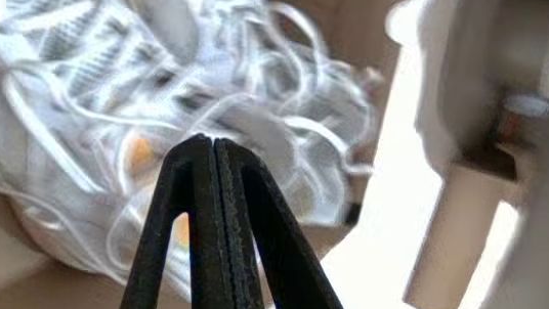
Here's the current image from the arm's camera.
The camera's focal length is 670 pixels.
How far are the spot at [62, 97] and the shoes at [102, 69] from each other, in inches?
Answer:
0.9 in
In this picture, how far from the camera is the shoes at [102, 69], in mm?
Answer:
279 mm
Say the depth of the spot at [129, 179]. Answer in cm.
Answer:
28.1 cm
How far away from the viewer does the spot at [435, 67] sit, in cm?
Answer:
90.4 cm
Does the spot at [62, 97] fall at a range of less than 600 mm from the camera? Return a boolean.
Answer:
true
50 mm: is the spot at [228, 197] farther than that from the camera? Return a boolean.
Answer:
true
